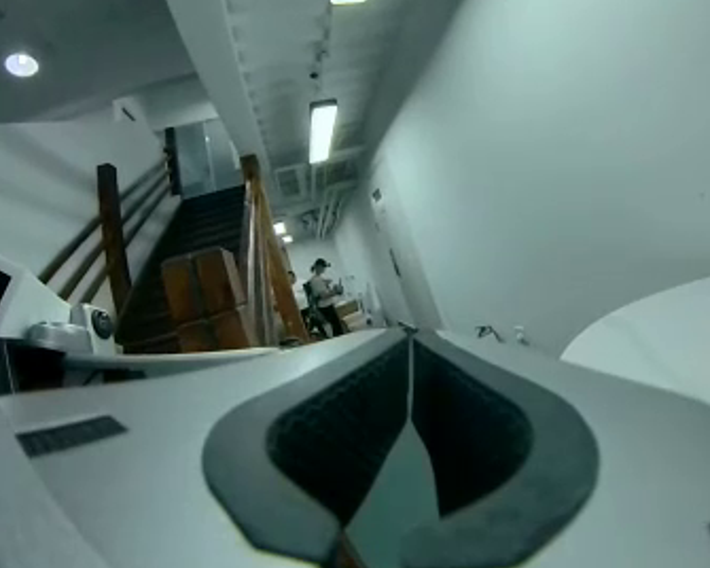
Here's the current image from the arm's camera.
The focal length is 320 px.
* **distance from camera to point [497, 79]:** 43.9 inches.
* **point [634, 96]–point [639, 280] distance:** 25.2 inches.
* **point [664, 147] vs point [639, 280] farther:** Point [639, 280].
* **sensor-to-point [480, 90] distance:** 49.4 inches.
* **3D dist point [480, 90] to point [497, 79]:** 5.7 inches.
